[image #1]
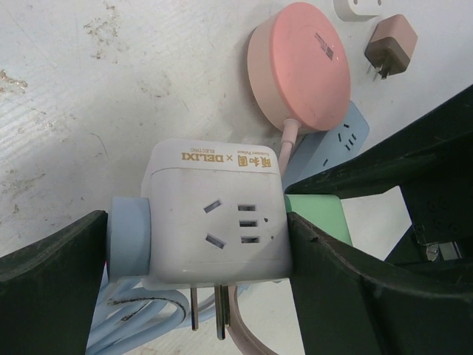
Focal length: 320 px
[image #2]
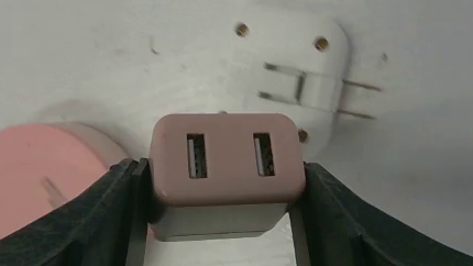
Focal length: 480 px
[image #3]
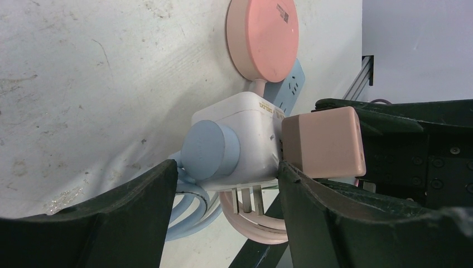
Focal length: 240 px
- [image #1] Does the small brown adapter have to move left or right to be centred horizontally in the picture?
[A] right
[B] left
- B
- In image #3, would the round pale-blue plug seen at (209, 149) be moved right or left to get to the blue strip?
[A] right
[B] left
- A
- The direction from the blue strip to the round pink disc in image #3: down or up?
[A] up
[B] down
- A
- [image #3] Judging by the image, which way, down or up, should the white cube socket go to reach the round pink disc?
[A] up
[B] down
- A
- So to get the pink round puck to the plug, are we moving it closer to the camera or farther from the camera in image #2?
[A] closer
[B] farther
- A
